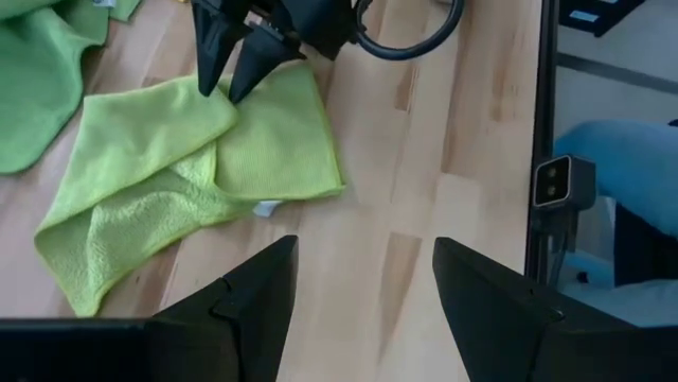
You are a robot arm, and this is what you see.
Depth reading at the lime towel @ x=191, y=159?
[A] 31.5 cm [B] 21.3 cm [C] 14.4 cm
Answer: A
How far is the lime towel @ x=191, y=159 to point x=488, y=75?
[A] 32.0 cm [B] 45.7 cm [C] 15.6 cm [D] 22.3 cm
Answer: A
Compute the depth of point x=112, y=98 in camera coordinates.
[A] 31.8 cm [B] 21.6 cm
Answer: A
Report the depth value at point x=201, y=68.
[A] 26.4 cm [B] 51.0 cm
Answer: A
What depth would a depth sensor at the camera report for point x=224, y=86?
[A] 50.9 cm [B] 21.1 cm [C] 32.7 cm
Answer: C
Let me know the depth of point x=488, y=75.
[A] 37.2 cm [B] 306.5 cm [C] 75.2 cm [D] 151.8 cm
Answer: A
